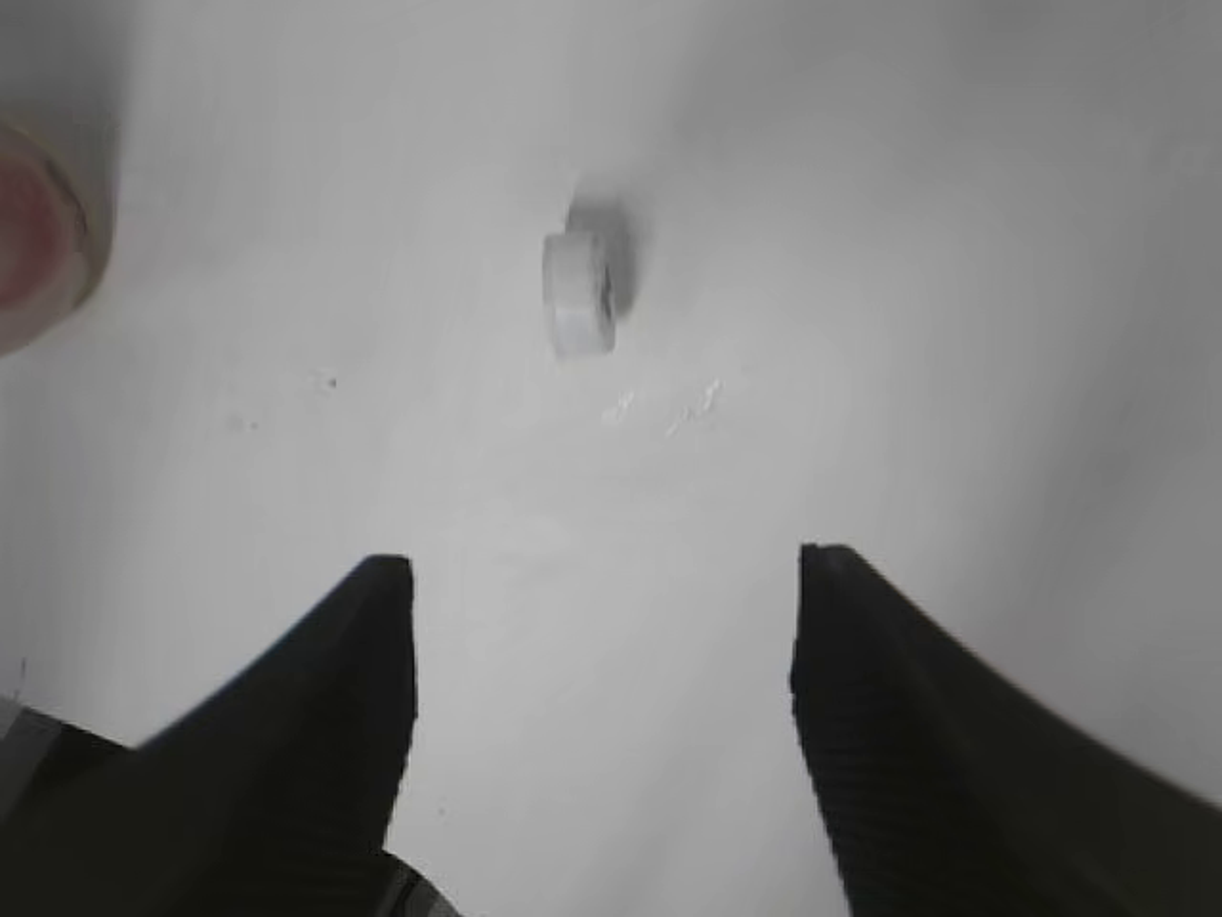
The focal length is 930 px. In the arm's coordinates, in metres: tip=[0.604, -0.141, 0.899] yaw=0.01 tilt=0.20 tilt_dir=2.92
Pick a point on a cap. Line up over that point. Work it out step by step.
Cap: pixel (579, 297)
Going straight down, the gripper lands at: (691, 343)
Offset right in the picture: about -0.024 m
Offset up in the picture: about 0.017 m
Picture right, in the arm's axes = (cos(yaw), sin(yaw)) = (cos(0.01), sin(0.01)) = (1.000, 0.010)
Picture up, in the arm's axes = (-sin(yaw), cos(yaw)) = (-0.010, 1.000)
Move = offset right * picture right + offset up * picture up = -0.024 * (1.000, 0.010) + 0.017 * (-0.010, 1.000) = (-0.024, 0.017) m
New position = tip + move = (0.604, -0.141) + (-0.024, 0.017) = (0.580, -0.124) m
Distance to move = sqrt((-0.024)^2 + 0.017^2) = 0.029 m
Lined up already (within 0.02 m)? 0.029 >= 0.02, so no
